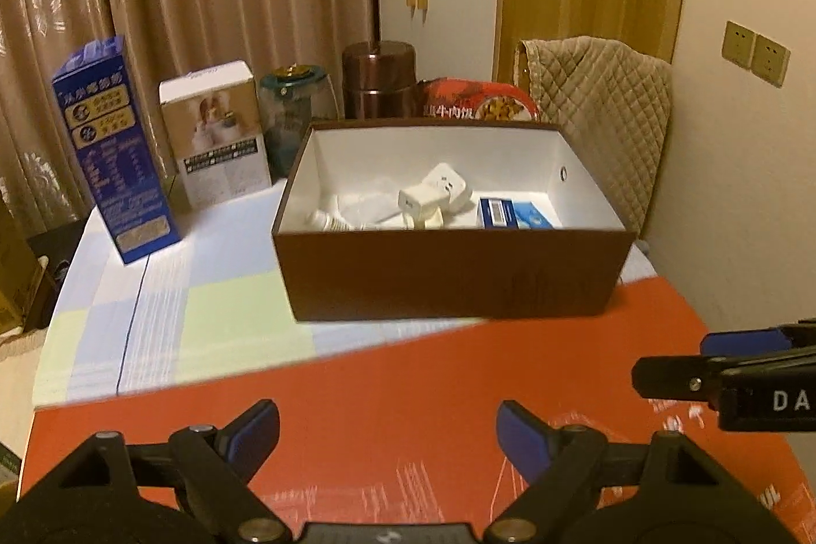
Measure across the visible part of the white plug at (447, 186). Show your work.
True size ≈ 6.9 cm
Edge pixels: (434, 168), (464, 209)
Size in the image = √((464 − 434)² + (209 − 168)²) = 51 px
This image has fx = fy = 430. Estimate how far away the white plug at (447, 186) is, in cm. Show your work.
Depth = focal length × true size ÷ size in the image = 430 × 6.9 ÷ 51 = 58.2 cm
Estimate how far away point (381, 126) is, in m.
0.525
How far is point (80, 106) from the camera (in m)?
0.350
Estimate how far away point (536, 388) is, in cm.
38.1
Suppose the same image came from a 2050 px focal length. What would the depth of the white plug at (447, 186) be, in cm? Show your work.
Depth = focal length × true size ÷ size in the image = 2050 × 6.9 ÷ 51 = 277.4 cm
